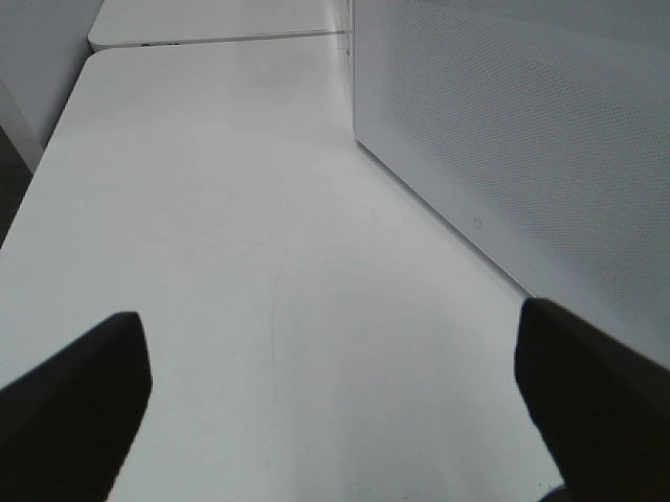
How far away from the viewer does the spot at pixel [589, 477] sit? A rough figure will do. About 9 centimetres
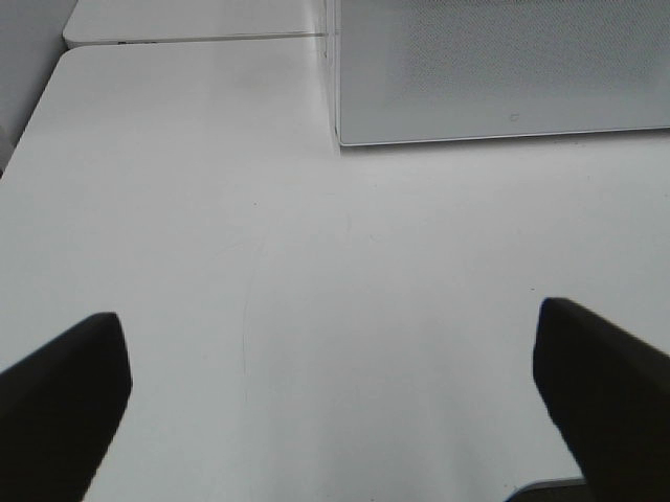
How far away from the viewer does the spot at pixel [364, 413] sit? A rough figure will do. About 36 centimetres
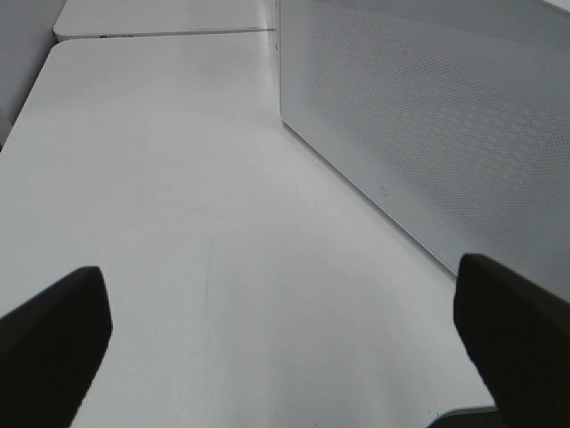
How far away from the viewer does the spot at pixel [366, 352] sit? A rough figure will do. About 36 centimetres
